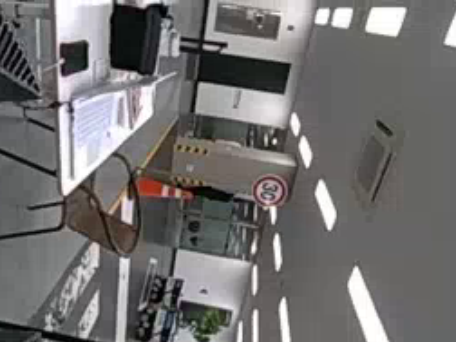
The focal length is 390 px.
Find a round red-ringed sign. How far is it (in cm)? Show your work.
Location: (270, 187)
Opposite edges: (254, 190), (286, 190)
Size in pixels = 286 - 254 = 32 px
True size ≈ 41.1 cm
Distance from the camera = focal length · true size / size in pixels = 390 · 41.1 / 32 = 500.9 cm
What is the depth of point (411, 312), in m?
2.923
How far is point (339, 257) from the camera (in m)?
4.700
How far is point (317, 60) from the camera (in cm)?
797.0
